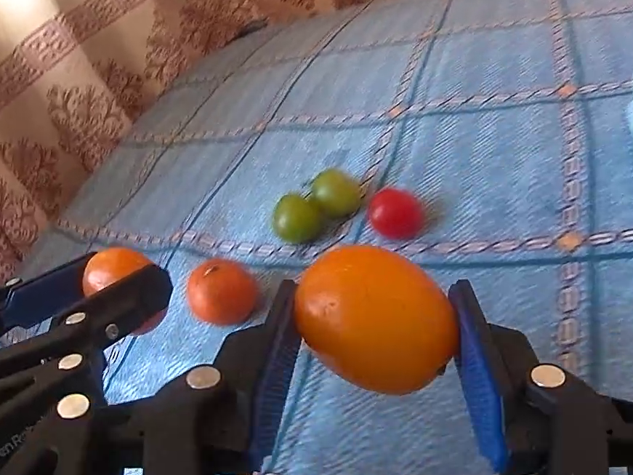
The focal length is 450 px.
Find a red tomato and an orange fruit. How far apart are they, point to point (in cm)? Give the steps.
Red tomato: at (394, 212), depth ≈ 22.9 cm
Orange fruit: at (374, 316), depth ≈ 10.0 cm
Offset across the image ≈ 1.9 cm
Depth offset = 22.9 − 10.0 = 12.9 cm
Straight-line distance = √(offset across the image² + depth offset²) = √(1.9² + 12.9²) = 13.0 cm
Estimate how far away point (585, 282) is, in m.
0.179
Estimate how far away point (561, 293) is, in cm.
18.0
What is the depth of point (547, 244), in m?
0.202
